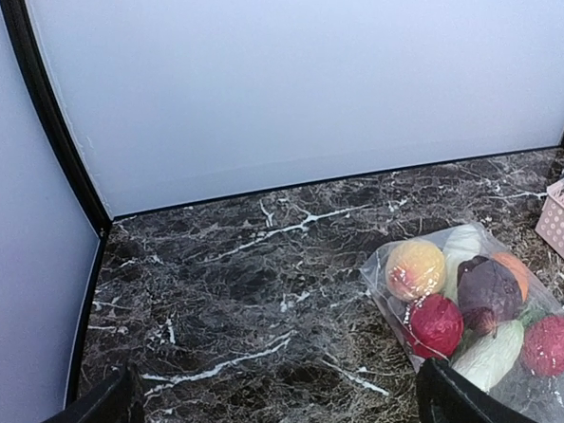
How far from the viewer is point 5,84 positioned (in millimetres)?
321

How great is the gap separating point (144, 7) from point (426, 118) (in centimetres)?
53.0

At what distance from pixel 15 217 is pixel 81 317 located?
0.182 meters

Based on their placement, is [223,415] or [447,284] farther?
[447,284]

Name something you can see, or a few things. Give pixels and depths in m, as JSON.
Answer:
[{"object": "bag", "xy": [396, 322], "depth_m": 0.345}]

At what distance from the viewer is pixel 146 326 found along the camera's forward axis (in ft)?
1.265

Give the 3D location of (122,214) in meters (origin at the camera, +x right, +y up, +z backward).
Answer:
(-0.313, -0.007, -0.586)

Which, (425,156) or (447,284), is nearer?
(447,284)

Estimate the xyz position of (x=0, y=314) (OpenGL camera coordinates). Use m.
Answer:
(-0.319, -0.118, -0.260)

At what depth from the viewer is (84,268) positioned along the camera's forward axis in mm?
483

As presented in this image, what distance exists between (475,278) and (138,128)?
527 millimetres

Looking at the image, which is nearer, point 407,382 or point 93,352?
point 407,382

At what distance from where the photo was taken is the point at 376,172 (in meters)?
0.631

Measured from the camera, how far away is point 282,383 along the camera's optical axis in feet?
1.059

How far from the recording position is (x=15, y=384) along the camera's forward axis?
0.242 m

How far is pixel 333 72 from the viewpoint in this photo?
0.495 m

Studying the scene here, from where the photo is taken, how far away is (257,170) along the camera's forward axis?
1.917 feet

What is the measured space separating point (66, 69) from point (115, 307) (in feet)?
1.232
